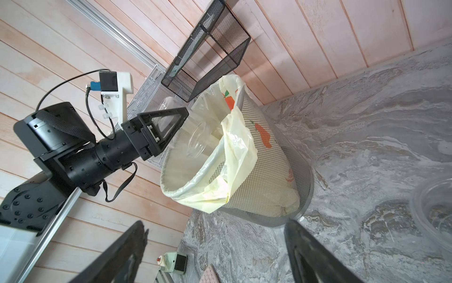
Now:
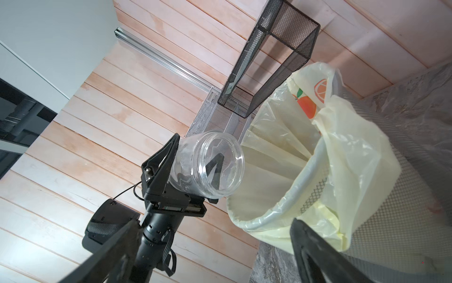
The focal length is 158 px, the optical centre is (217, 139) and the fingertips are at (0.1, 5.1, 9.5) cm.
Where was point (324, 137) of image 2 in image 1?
[224, 135]
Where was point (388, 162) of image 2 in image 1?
[252, 153]
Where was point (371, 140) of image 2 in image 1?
[245, 140]
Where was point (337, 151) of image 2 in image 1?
[229, 144]
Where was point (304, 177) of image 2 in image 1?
[211, 160]
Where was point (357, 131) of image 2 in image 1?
[240, 134]
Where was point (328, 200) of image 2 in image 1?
[224, 174]
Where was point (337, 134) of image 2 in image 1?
[230, 133]
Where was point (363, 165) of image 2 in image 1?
[241, 154]
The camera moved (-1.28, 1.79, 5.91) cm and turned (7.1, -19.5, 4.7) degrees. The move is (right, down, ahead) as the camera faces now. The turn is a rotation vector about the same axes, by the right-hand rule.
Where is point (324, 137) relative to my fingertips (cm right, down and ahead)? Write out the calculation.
Same point in image 1: (224, 135)
Lens distortion: small
Without the rotation = (224, 135) rotated by (-7.1, 19.5, -4.7) degrees = (282, 152)
Disparity in x = 282 − 324 = -42 px
Pixels from centre = 282 − 217 = 65 px
Depth = (focal length × move right − pixels from centre × move ahead) / disparity = (158 × (-1.28) − 65 × 5.91) / (-42) = (-202.24 − 384.15) / (-42) = -586.39 / (-42) = 14.0 cm
Right of the camera = (x − centre x) × depth / focal length = (324 − 217) × 14.0 / 158 = 9.5 cm
Down from the camera = (y − centre y) × depth / focal length = (137 − 139) × 14.0 / 158 = -0.2 cm
Offset = (right, down, depth) − fingertips = (9.5, -0.2, 14.0) − (0.1, 5.1, 9.5) = (9.4, -5.3, 4.5) cm
Would the fingertips close on that exact spot? no
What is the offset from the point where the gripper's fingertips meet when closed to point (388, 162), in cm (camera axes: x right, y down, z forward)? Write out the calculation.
Same point in image 1: (252, 153)
Lens distortion: small
Without the rotation = (252, 153) rotated by (-7.1, 19.5, -4.7) degrees = (319, 171)
Disparity in x = 319 − 388 = -69 px
Pixels from centre = 319 − 217 = 102 px
Depth = (focal length × move right − pixels from centre × move ahead) / disparity = (158 × (-1.28) − 102 × 5.91) / (-69) = (-202.24 − 602.82) / (-69) = -805.06 / (-69) = 11.7 cm
Right of the camera = (x − centre x) × depth / focal length = (388 − 217) × 11.7 / 158 = 12.7 cm
Down from the camera = (y − centre y) × depth / focal length = (162 − 139) × 11.7 / 158 = 1.7 cm
Offset = (right, down, depth) − fingertips = (12.7, 1.7, 11.7) − (0.1, 5.1, 9.5) = (12.6, -3.4, 2.2) cm
Would the fingertips close on that exact spot? no
